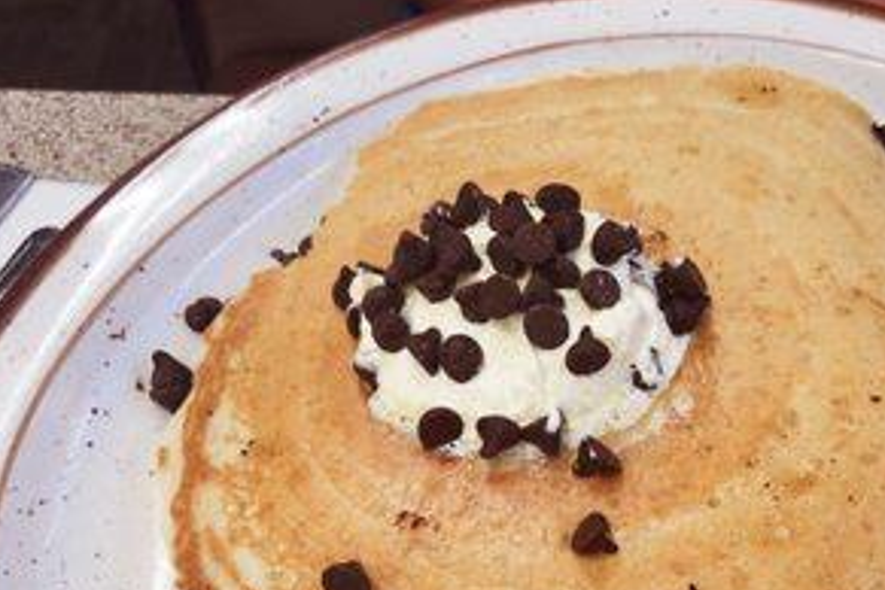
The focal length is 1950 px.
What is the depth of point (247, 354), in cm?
43.4
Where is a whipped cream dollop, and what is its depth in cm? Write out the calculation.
Pixel: (518, 323)
Edges: (354, 336), (704, 311)
Span in the image = √((704 - 354)² + (336 - 311)²) = 351 px
Physical span ≈ 7.2 cm
Distance from the camera = focal length × physical span / span in the image = 1950 × 7.2 / 351 = 40.0 cm
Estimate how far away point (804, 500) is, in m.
0.384
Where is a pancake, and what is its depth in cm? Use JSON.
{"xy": [719, 506], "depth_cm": 38.5}
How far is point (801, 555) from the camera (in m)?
0.379
